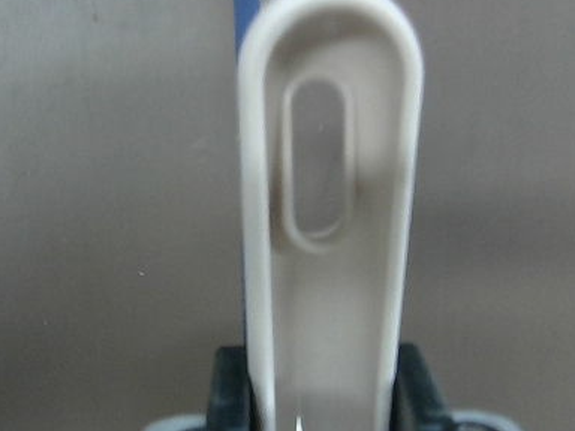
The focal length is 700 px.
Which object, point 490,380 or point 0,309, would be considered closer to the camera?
point 0,309

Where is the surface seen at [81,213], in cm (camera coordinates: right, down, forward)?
(-8.2, -0.1, 27.7)

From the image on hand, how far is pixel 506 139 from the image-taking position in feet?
0.94

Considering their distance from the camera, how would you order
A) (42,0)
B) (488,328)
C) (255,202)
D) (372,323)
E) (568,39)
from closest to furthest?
1. (255,202)
2. (372,323)
3. (42,0)
4. (568,39)
5. (488,328)

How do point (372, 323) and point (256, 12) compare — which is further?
point (256, 12)

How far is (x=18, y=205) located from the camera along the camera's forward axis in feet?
0.90

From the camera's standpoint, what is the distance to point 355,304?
0.492 ft

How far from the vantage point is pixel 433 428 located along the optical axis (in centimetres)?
11.6

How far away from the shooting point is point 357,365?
0.502ft

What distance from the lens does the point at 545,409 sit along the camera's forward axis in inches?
12.17

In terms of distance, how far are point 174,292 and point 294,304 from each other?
14.2 centimetres

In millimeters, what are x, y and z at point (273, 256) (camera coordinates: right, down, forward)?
(-3, 9, 149)

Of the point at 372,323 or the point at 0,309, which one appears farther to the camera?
the point at 0,309

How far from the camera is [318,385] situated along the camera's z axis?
0.516 ft

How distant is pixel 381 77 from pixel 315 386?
0.07 metres

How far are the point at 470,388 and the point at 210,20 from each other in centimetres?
18.8

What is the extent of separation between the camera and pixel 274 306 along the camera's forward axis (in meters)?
0.15

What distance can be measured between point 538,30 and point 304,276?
18.1 centimetres

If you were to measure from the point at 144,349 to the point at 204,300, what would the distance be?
33 mm

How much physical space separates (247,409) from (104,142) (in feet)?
0.56

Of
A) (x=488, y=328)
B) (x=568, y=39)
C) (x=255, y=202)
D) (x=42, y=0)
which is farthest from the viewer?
(x=488, y=328)

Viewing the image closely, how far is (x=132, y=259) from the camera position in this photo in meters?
0.28

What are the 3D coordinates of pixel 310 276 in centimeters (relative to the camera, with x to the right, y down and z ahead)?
(0.5, 1.3, 15.1)
